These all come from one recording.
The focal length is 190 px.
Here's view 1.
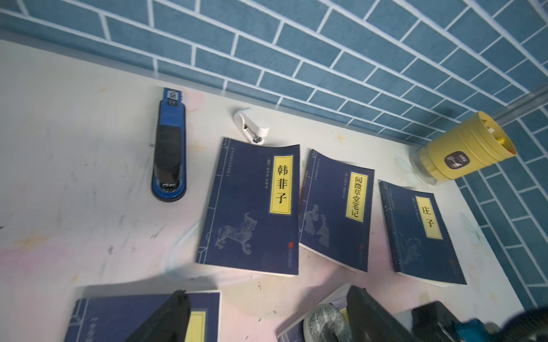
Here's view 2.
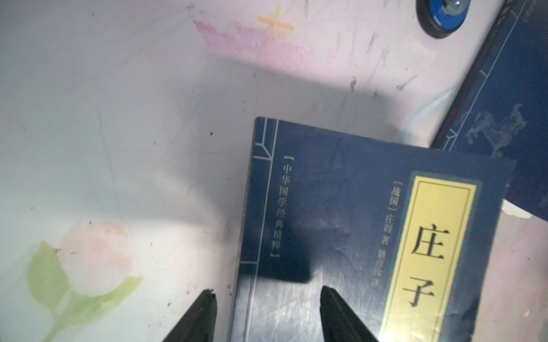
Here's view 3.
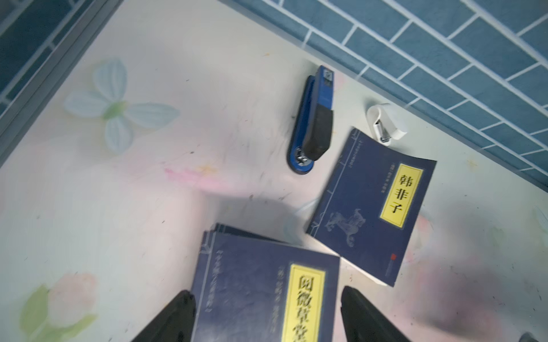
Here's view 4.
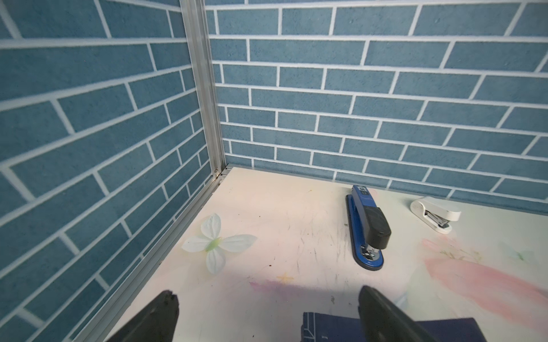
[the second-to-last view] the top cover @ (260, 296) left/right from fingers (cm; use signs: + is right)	-0.6
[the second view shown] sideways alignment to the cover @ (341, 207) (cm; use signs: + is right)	+3.8
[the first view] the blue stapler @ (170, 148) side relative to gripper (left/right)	left
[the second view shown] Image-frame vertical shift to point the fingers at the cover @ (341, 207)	up
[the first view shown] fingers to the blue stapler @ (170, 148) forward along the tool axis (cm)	14.4
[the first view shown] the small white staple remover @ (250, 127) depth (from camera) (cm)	31.4
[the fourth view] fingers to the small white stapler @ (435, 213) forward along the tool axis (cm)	20.3
